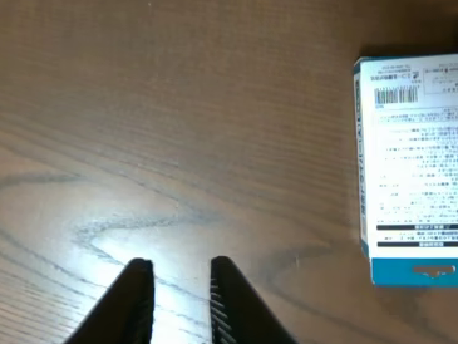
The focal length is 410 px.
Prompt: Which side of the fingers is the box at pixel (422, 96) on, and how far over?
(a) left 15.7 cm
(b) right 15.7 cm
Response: b

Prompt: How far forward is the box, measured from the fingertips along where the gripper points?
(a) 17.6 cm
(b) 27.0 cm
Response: a

